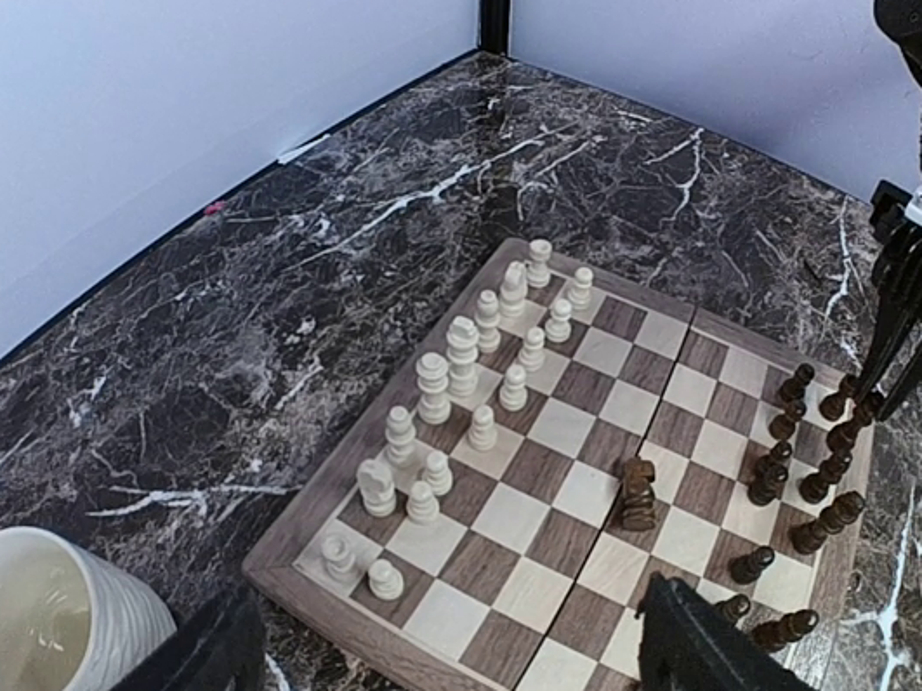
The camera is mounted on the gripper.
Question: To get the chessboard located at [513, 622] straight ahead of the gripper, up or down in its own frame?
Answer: In the tool frame, the vertical direction toward the chessboard located at [513, 622] is down.

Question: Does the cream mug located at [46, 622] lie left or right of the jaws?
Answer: left

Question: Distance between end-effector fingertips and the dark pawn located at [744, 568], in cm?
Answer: Close to 22.8 cm.

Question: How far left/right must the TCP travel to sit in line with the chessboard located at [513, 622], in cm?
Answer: 3.1 cm to the right to line up with the chessboard located at [513, 622].

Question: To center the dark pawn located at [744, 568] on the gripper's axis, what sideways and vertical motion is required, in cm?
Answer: The in-plane displacement from the gripper axis to the dark pawn located at [744, 568] amounts to 14.7 cm to the right and 13.3 cm down.

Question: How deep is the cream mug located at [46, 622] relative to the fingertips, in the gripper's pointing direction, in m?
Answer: Roughly 0.087 m ahead of the tips.

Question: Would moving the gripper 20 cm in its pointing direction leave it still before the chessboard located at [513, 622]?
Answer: Nope

